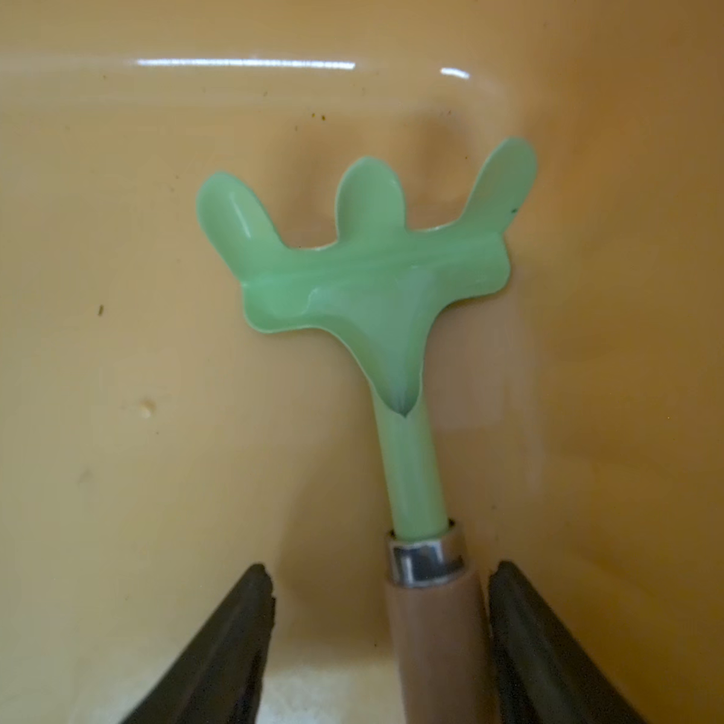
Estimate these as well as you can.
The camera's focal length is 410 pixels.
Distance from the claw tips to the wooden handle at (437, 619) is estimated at 0.6 inches.
